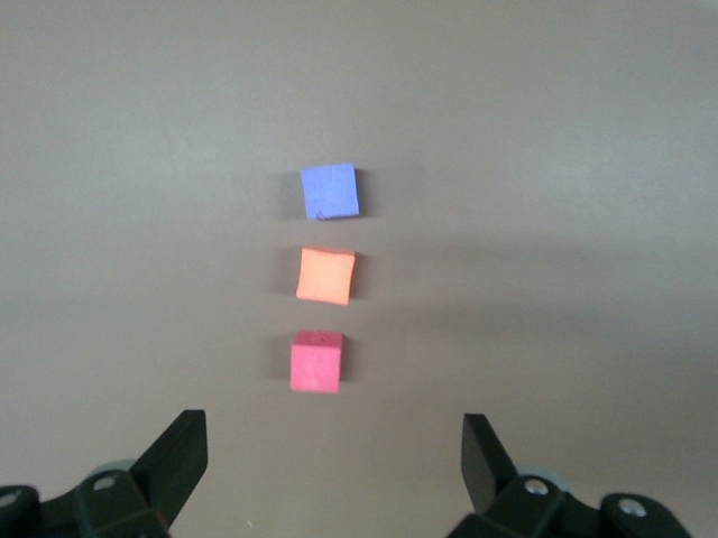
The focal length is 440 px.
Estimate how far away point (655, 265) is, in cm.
58.1
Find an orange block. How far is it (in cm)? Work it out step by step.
Position in the image: (327, 276)
Endpoints: (298, 272), (352, 279)
Apparent span = √((352 - 298)² + (279 - 272)²) = 54 px
Actual span ≈ 6.7 cm
Depth = focal length · actual span / apparent span = 440 · 6.7 / 54 = 54.6 cm
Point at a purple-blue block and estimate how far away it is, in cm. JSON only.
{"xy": [330, 191], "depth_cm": 50.7}
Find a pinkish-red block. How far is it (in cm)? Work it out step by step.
Position in the image: (315, 362)
Endpoints: (316, 332), (316, 392)
Apparent span = 392 - 332 = 60 px
Actual span ≈ 7.7 cm
Depth = focal length · actual span / apparent span = 440 · 7.7 / 60 = 56.5 cm
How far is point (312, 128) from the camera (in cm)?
54.8
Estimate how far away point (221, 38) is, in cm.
52.9
